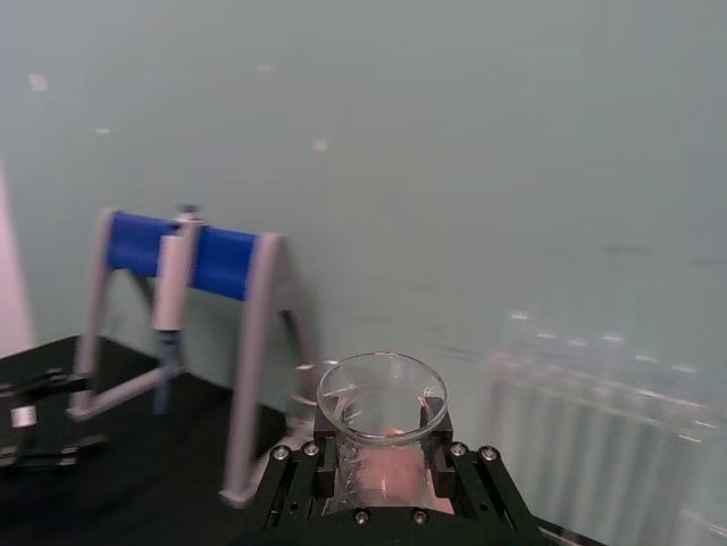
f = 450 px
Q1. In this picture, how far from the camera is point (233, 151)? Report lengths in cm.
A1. 55.9

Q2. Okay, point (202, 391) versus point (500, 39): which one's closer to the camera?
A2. point (500, 39)

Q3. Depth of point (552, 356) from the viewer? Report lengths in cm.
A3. 40.6

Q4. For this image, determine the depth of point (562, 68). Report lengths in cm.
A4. 35.1

